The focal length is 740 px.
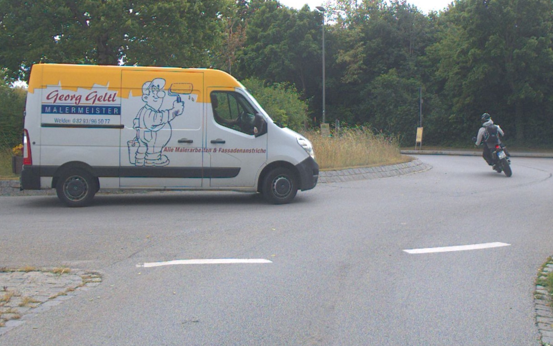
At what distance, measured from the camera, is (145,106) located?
1322 cm

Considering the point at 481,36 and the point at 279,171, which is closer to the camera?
the point at 279,171

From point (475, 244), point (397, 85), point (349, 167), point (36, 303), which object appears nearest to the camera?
point (36, 303)

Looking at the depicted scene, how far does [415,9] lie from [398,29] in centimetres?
226

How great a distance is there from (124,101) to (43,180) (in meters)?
1.93

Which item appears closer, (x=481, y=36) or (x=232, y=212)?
(x=232, y=212)

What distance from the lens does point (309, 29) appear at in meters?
49.8

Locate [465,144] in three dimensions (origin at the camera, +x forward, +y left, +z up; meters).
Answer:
(41.69, -10.71, 1.51)

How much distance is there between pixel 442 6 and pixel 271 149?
39.6 m

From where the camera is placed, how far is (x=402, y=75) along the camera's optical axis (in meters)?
46.3

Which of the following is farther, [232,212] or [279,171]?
[279,171]

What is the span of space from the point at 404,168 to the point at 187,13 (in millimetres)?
7691

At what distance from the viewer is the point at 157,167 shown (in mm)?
13345

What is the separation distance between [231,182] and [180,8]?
6162 millimetres

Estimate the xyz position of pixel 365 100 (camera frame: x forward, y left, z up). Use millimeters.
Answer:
(47609, -5742, 4483)

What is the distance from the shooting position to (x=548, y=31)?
37.3 metres

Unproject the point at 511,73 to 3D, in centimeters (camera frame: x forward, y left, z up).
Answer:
(3823, -1226, 492)

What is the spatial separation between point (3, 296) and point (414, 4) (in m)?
44.6

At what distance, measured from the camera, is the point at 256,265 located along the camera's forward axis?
817 cm

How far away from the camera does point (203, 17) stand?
66.8 feet

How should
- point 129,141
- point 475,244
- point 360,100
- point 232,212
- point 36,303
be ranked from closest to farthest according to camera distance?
point 36,303
point 475,244
point 232,212
point 129,141
point 360,100

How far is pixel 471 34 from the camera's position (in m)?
41.2

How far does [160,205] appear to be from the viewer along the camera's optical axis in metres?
13.4
